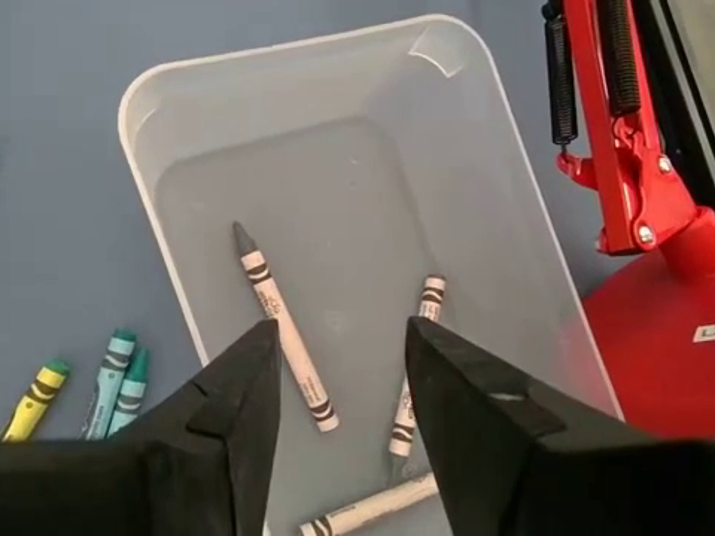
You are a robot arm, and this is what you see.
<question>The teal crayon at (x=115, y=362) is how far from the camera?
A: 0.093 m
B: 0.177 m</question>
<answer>B</answer>
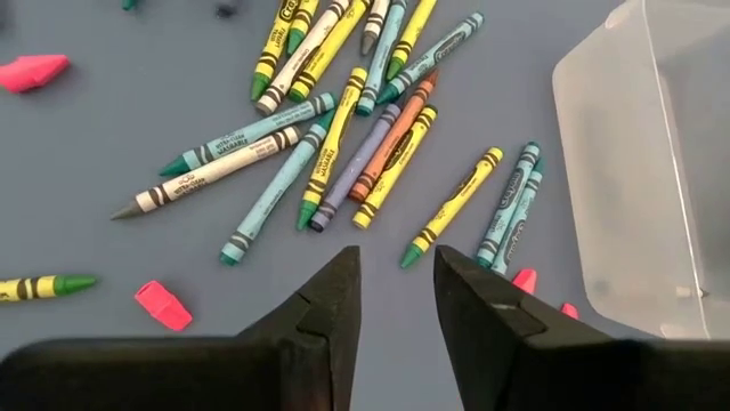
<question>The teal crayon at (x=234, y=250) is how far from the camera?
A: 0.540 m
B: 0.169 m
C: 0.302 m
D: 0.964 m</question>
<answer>B</answer>
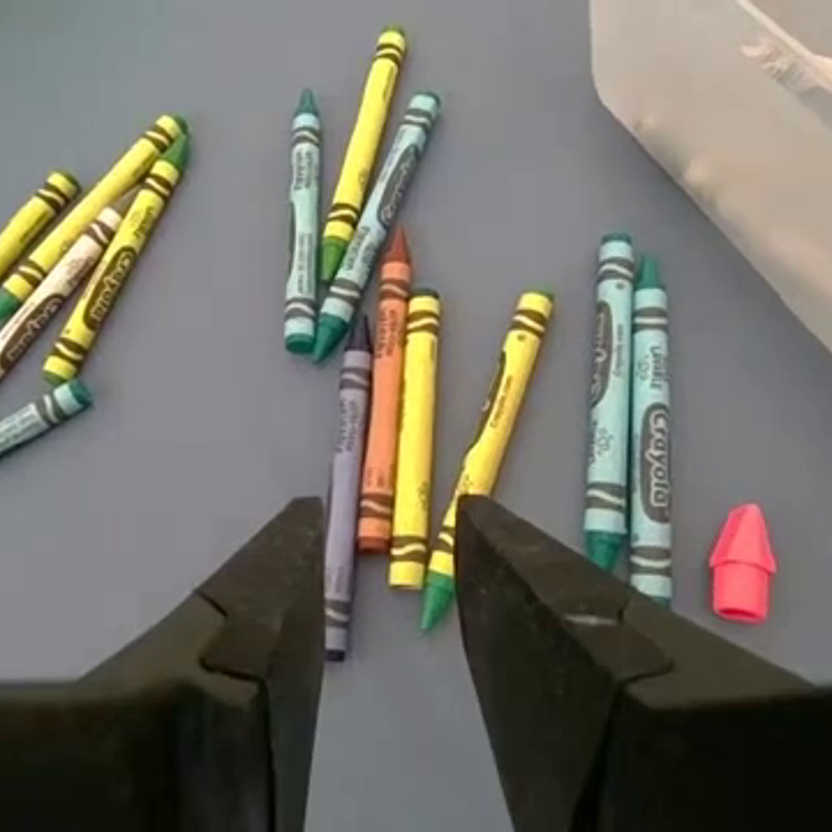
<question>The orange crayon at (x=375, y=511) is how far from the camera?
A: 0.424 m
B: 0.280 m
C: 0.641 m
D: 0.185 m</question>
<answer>D</answer>
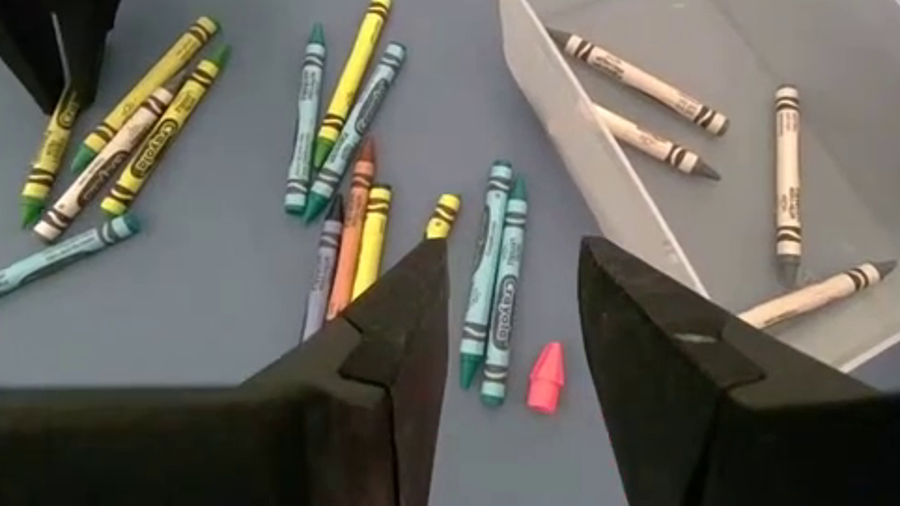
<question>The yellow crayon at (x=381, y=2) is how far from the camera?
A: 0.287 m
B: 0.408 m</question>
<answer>A</answer>
